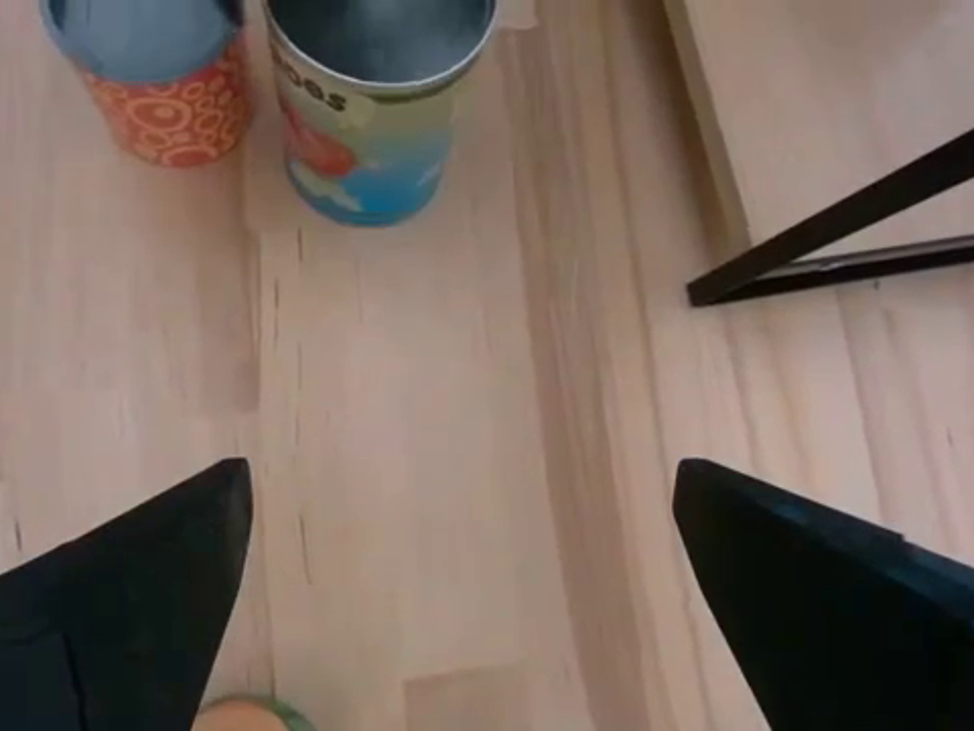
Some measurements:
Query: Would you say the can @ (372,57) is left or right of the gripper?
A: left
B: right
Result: A
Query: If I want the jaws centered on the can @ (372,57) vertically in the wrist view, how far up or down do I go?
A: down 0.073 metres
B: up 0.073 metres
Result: B
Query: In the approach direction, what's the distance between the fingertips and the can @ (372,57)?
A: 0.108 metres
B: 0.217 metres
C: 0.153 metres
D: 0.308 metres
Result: A
